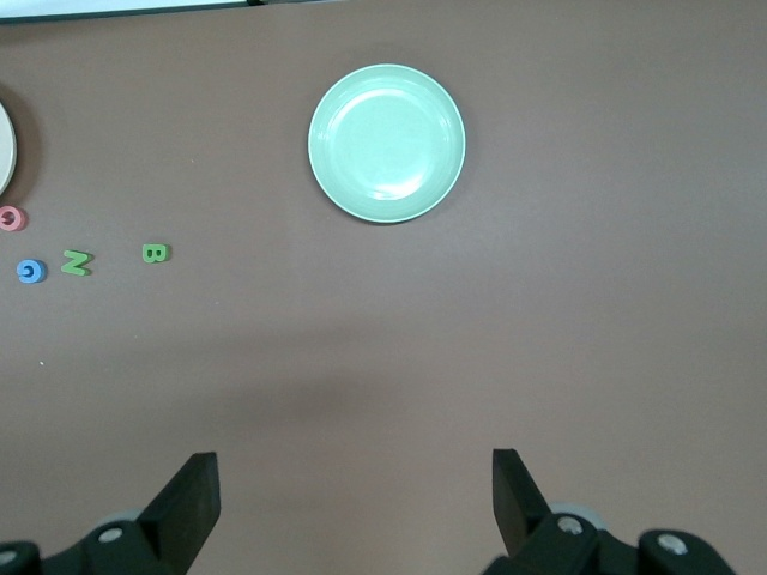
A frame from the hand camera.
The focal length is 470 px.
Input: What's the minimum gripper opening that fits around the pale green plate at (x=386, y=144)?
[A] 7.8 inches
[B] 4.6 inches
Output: A
